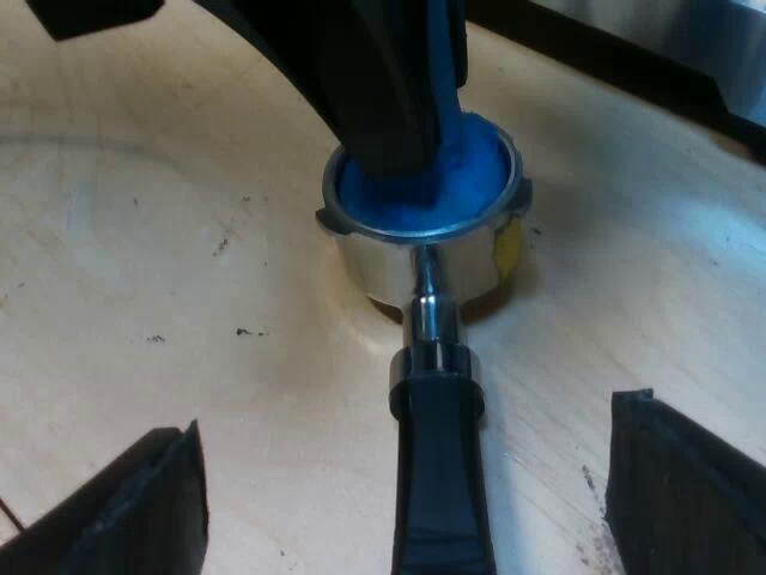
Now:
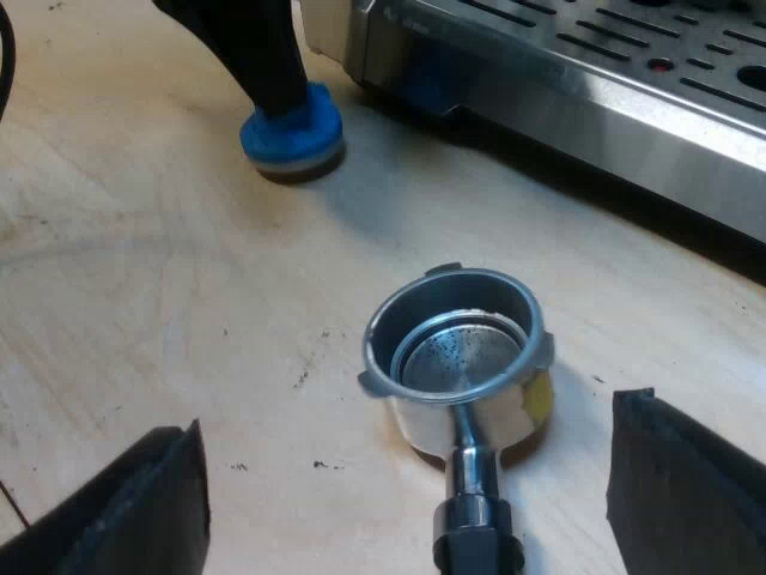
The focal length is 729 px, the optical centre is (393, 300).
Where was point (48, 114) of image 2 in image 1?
out of view
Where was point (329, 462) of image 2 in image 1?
[253, 329]
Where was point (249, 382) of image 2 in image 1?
[164, 252]
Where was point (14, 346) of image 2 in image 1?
out of view
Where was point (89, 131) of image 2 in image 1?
out of view
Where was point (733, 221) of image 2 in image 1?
[679, 55]
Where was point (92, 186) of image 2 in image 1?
out of view
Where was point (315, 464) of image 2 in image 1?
[238, 331]
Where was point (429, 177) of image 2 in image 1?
hidden
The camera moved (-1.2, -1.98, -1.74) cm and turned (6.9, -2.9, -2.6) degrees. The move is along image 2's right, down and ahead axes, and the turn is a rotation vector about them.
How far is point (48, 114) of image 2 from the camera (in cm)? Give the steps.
In image 1: out of view, so can't triangulate
Depth by eye ≈ 41.3 cm
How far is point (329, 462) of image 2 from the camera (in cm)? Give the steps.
In image 1: (253, 329)
Lens distortion: small
Without the rotation = (253, 329) rotated by (-6.9, 2.9, 2.6) degrees = (286, 412)
Shift in y = 412 - 462 = -50 px
Pixels from centre = 412 - 300 = 112 px
Depth = (focal length · move down - pixels from centre · move ahead) / shift = (729 · (-1.98) - 112 · (-1.74)) / (-50) = (-1443.42 - (-194.88)) / (-50) = -1248.54 / (-50) = 25.0 cm
